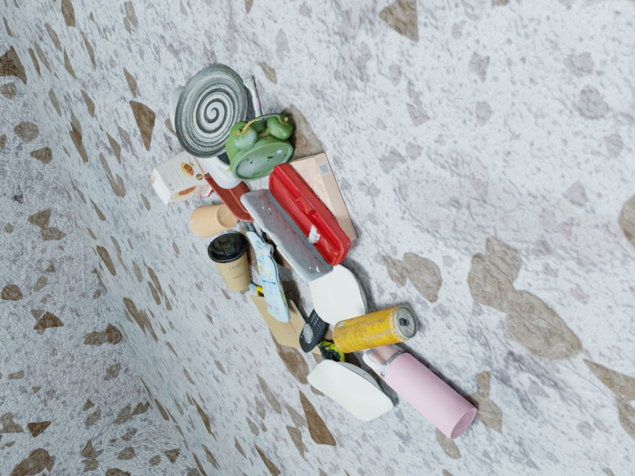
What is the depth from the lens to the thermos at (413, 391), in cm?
101.1
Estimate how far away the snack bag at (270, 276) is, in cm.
128.2
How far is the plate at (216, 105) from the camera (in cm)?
115.2
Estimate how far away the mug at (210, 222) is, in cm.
141.5
